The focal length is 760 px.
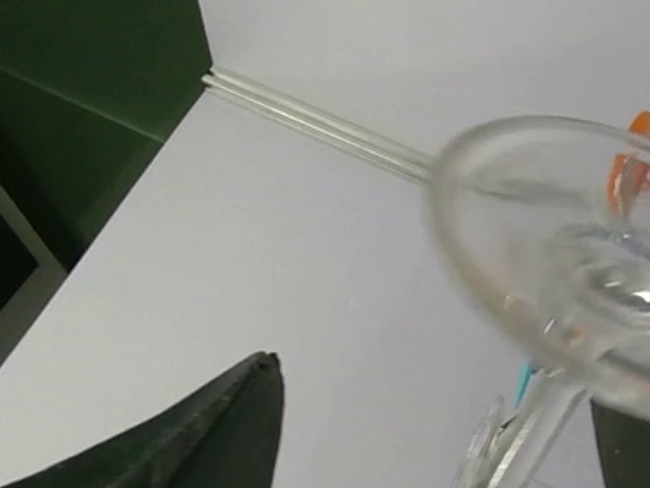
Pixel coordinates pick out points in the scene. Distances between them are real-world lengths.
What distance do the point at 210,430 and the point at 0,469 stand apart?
2.993 ft

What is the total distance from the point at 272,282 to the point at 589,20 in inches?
19.89

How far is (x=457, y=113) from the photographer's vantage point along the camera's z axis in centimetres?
93.8

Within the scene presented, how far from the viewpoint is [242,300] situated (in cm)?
99.5

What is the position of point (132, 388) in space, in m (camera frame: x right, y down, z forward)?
(-0.226, 0.174, 0.950)

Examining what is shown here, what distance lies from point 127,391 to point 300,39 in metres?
0.482

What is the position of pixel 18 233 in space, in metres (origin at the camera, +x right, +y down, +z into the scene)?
(-0.925, -0.029, 2.496)

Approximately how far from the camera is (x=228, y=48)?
1085mm

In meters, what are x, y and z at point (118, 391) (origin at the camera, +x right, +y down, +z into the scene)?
(-0.242, 0.178, 0.950)

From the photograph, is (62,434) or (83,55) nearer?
(62,434)

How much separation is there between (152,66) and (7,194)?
109.8 cm

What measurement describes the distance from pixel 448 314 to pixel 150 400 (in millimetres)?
376

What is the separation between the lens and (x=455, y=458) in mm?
867

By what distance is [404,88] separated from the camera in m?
0.955

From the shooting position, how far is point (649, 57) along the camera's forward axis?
71.5cm

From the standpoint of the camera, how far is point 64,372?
3.182 feet

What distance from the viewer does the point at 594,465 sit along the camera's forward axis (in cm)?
84.5

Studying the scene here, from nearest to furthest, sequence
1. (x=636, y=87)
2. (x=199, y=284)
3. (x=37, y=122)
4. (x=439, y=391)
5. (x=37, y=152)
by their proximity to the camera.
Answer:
(x=636, y=87), (x=439, y=391), (x=199, y=284), (x=37, y=122), (x=37, y=152)

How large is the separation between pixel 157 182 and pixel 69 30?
23.15 inches

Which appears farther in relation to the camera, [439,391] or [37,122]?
[37,122]

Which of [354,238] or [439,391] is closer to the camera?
[439,391]

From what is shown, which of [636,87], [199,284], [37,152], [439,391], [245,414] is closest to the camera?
[245,414]

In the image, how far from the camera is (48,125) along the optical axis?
6.308ft
